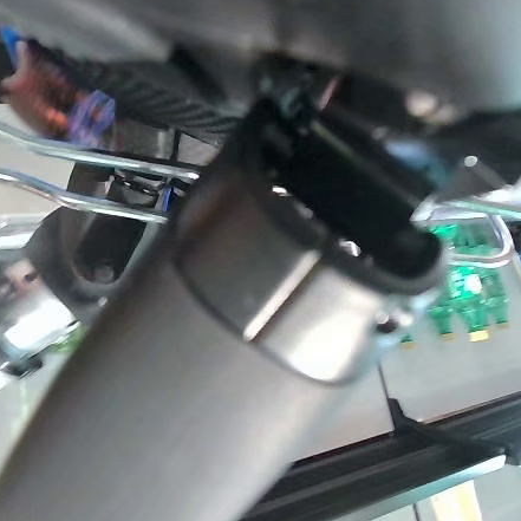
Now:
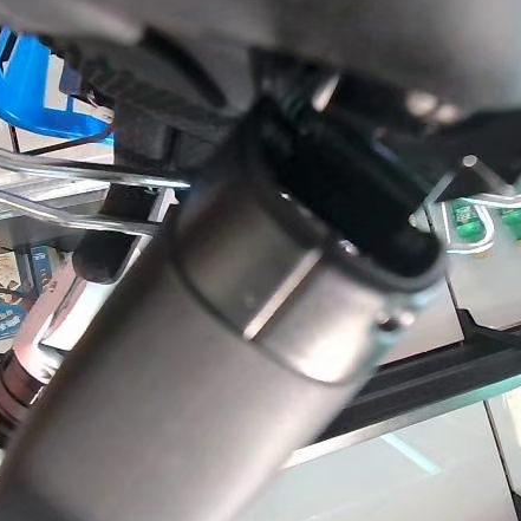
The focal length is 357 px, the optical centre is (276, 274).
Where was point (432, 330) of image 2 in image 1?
[364, 420]
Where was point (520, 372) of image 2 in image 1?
[447, 473]
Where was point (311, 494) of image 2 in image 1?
out of view
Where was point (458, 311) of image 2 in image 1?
[389, 400]
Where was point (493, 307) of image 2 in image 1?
[420, 399]
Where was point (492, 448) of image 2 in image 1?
out of view
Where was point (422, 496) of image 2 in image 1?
out of view
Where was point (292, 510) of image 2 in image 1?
out of view
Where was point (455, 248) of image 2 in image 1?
hidden
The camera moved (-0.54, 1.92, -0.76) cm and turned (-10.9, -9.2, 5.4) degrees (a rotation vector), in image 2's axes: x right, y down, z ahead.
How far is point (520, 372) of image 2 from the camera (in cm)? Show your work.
Same point in image 1: (447, 473)
Lens distortion: small
With the camera's turn undone = (447, 473) rotated by (10.9, 9.2, -5.4) degrees = (522, 387)
Parallax in y = 387 − 372 = 15 px
Pixels from centre = 387 − 274 = 113 px
Depth = (focal length × move down − pixels from centre × move ahead) / parallax = (357 × 1.92 − 113 × (-0.76)) / 15 = (685.44 − (-85.88)) / 15 = 771.32 / 15 = 51.4 cm
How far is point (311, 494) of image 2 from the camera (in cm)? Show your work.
Same point in image 1: out of view, so can't triangulate
Depth ≈ 71.3 cm
